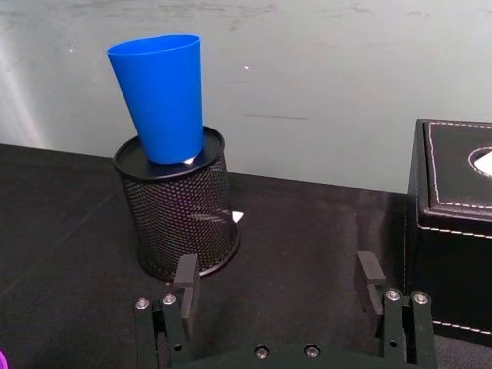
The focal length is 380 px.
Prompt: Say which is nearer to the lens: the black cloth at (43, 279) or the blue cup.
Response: the blue cup

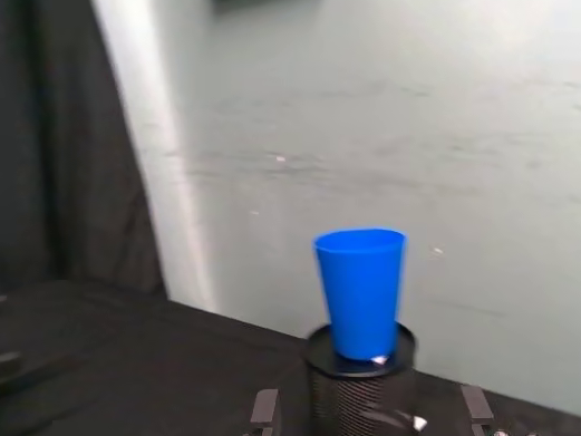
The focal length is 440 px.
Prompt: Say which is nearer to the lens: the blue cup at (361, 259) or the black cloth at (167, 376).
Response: the blue cup

